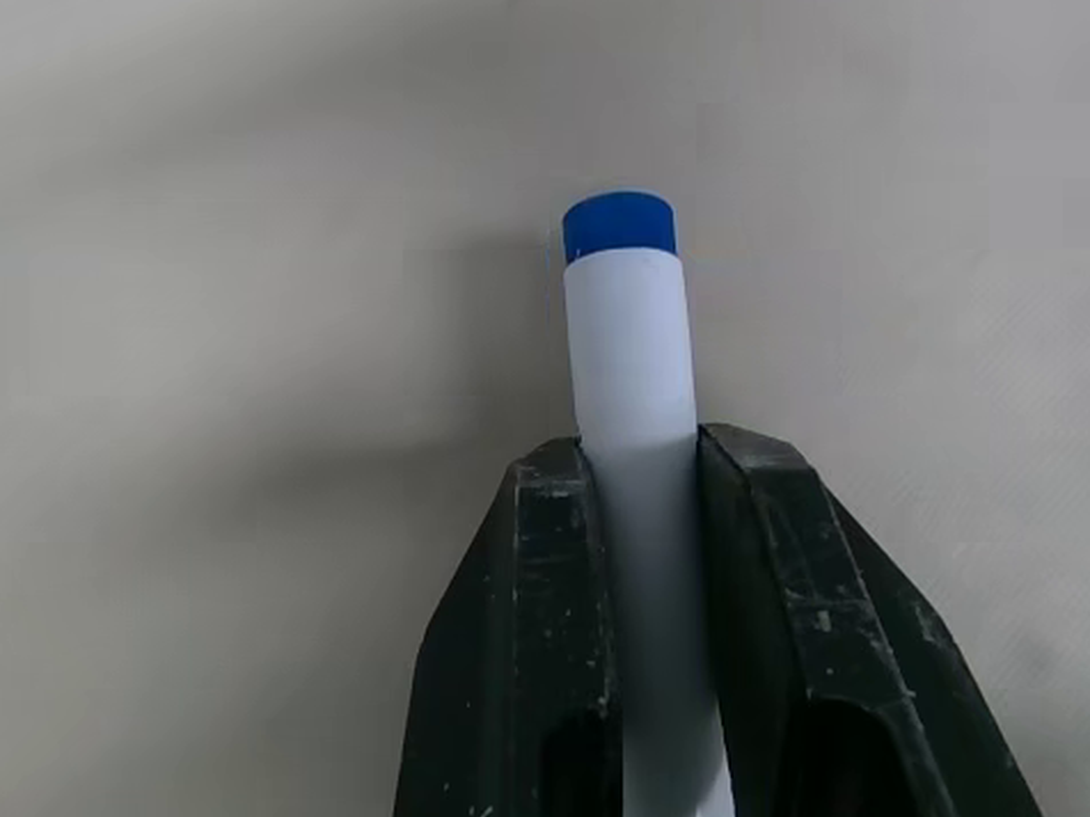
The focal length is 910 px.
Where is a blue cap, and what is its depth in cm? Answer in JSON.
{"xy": [619, 220], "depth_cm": 9.8}
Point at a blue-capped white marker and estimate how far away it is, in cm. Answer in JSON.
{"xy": [624, 268], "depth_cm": 9.6}
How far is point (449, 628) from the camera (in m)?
0.07
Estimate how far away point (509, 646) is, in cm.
6.4
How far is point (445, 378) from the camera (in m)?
0.11
